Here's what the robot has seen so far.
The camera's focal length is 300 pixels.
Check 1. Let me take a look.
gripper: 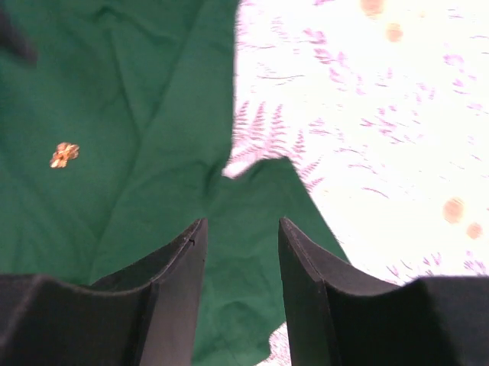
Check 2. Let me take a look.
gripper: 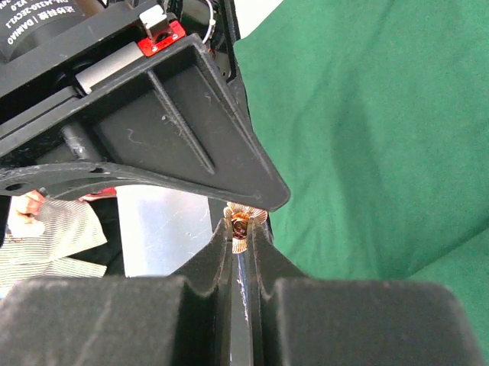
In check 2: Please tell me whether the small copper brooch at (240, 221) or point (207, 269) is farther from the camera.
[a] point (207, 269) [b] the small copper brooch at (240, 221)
b
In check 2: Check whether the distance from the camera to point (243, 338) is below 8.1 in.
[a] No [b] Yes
a
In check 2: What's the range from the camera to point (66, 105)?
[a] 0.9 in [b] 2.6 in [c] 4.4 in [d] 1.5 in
c
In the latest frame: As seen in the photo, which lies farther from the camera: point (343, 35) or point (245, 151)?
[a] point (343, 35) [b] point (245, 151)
a
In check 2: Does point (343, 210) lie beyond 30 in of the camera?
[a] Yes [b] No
b
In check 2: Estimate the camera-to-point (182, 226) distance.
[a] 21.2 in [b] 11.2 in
a
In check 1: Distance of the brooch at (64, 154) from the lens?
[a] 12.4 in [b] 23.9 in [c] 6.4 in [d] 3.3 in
a
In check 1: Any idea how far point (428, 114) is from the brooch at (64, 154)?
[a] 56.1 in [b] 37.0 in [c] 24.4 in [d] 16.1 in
d
